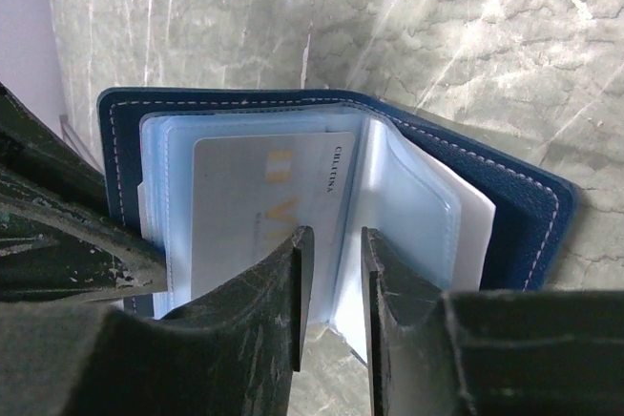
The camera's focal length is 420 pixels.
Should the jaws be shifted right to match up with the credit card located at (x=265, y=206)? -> No.
